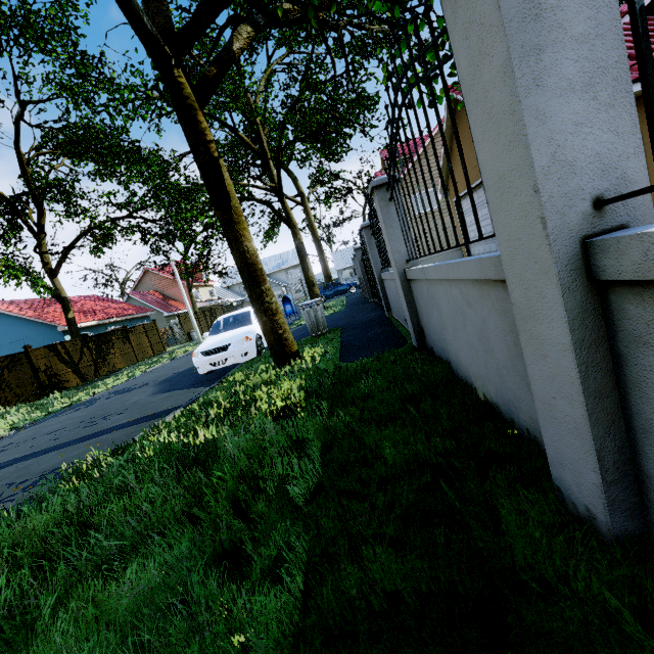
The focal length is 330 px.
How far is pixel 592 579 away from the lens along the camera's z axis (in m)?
1.18

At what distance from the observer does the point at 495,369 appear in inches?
93.4

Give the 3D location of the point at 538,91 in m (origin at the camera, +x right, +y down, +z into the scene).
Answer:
(0.70, -0.78, 1.08)

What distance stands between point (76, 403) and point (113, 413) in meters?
6.06

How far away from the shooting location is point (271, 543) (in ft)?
5.52

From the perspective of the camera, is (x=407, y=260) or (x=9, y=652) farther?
(x=407, y=260)

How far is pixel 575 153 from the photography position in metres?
1.10

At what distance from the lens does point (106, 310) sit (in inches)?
1104

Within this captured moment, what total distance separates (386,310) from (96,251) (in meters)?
22.6

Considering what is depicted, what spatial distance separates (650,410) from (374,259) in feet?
24.8

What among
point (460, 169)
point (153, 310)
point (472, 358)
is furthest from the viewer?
point (153, 310)

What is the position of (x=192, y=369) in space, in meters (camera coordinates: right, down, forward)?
(-4.53, 1.43, 11.03)

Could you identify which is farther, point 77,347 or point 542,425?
point 77,347

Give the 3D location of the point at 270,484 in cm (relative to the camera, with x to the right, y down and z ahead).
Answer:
(-39, 108, 223)

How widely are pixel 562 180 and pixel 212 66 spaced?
6177 millimetres

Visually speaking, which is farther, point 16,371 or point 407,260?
point 16,371

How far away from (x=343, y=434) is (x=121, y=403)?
822 centimetres

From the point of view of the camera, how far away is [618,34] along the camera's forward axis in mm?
1039

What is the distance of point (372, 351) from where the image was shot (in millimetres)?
5719

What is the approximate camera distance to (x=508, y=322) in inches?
76.2

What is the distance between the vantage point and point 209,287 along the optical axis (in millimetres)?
46438

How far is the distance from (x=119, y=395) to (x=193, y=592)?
10.3m

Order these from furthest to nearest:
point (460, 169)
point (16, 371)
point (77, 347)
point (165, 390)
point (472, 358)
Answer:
point (77, 347)
point (16, 371)
point (460, 169)
point (165, 390)
point (472, 358)
